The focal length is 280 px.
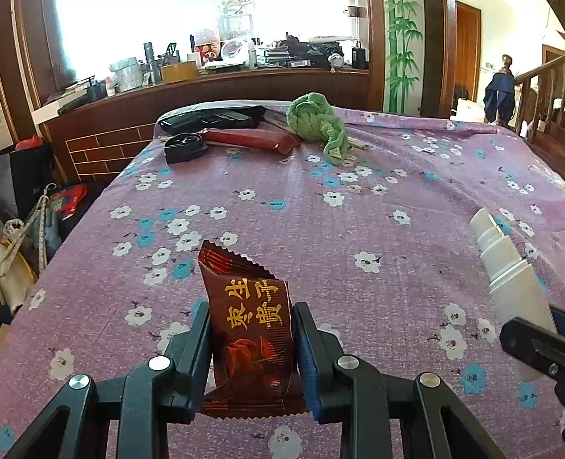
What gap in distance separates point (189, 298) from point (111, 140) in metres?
0.839

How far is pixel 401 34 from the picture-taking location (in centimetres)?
68.7

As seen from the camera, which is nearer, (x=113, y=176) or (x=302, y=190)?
(x=302, y=190)

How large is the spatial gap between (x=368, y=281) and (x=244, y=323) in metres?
0.127

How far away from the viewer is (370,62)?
0.653 metres

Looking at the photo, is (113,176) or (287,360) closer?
(287,360)

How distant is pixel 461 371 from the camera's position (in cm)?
13.1

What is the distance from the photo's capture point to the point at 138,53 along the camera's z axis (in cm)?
71.5

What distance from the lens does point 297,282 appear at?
198 millimetres

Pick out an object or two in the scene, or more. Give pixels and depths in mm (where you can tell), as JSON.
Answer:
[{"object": "green cloth", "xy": [313, 120], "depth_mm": 389}, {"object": "bottle", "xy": [511, 277]}, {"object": "dark red snack wrapper", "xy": [249, 326], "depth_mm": 96}, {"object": "wooden ledge", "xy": [210, 79], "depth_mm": 641}, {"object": "flowered purple bedspread", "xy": [345, 219], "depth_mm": 256}, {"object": "long red packet", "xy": [251, 139], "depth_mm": 376}]

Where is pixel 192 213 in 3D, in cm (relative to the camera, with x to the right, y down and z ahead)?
(-9.2, -1.7, 27.1)

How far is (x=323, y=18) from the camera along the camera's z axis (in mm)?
675

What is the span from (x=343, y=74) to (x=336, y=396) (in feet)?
2.487

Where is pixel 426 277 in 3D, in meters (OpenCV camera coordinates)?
(0.117, 0.037, 0.197)

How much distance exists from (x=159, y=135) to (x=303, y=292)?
1.416 feet

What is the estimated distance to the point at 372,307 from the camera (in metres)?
0.178

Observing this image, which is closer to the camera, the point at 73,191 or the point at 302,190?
the point at 302,190

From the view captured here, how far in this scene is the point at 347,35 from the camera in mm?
702
